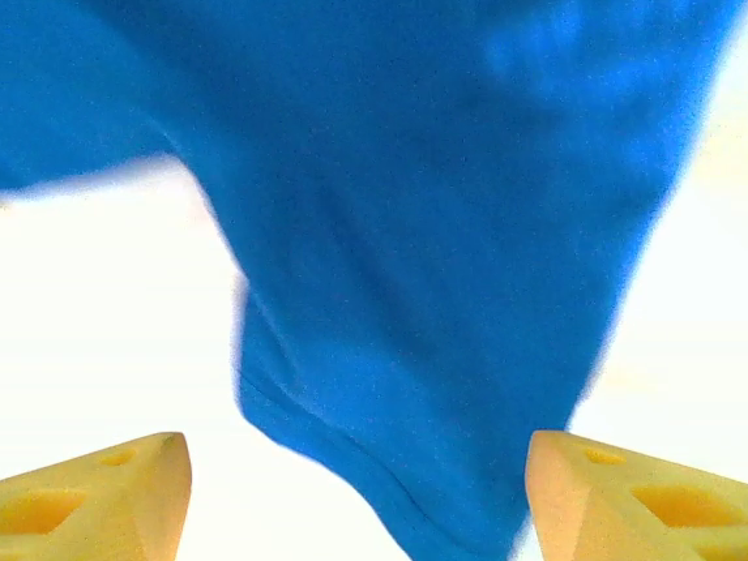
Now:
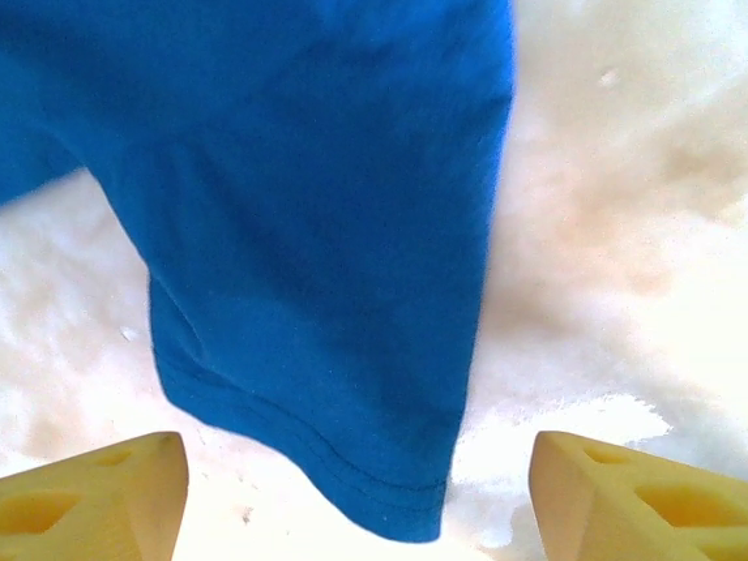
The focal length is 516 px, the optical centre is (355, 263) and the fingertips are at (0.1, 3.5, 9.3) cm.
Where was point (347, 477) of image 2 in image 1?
[421, 527]
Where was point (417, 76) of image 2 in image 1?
[579, 152]
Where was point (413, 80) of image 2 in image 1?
[574, 155]
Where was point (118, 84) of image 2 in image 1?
[241, 91]
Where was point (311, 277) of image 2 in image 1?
[422, 330]
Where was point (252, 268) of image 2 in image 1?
[365, 319]
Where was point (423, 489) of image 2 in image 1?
[497, 555]
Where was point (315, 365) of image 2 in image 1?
[410, 420]
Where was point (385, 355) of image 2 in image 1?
[484, 423]
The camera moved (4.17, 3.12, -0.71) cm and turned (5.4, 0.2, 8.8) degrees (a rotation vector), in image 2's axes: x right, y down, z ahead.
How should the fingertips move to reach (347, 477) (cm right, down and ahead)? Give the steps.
Match in image 1: (421, 527)
Lens distortion: small
Corrected for the turn = (421, 527) rotated by (-5.4, -0.2, -8.8) degrees = (468, 577)
Parallax in x = 468 − 347 = 121 px
Pixels from centre = 468 − 355 = 113 px
Depth = (focal length × move right − pixels from centre × move ahead) / parallax = (516 × 4.17 − 113 × (-0.71)) / 121 = (2151.72 − (-80.23)) / 121 = 2231.95 / 121 = 18.4 cm
Right of the camera = (x − centre x) × depth / focal length = (347 − 355) × 18.4 / 516 = -0.3 cm
Down from the camera = (y − centre y) × depth / focal length = (477 − 263) × 18.4 / 516 = 7.6 cm
Offset = (right, down, depth) − fingertips = (-0.3, 7.6, 18.4) − (0.1, 3.5, 9.3) = (-0.4, 4.1, 9.1) cm
Between the fingers? no
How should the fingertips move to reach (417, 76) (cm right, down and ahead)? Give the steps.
Match in image 1: (579, 152)
Lens distortion: small
Corrected for the turn = (579, 152) rotated by (-5.4, -0.2, -8.8) degrees = (557, 170)
Parallax in x = 557 − 417 = 140 px
Pixels from centre = 557 − 355 = 202 px
Depth = (focal length × move right − pixels from centre × move ahead) / parallax = (516 × 4.17 − 202 × (-0.71)) / 140 = (2151.72 − (-143.42)) / 140 = 2295.14 / 140 = 16.4 cm
Right of the camera = (x − centre x) × depth / focal length = (417 − 355) × 16.4 / 516 = 2.0 cm
Down from the camera = (y − centre y) × depth / focal length = (76 − 263) × 16.4 / 516 = -5.9 cm
Offset = (right, down, depth) − fingertips = (2.0, -5.9, 16.4) − (0.1, 3.5, 9.3) = (1.9, -9.4, 7.1) cm
Between the fingers? no
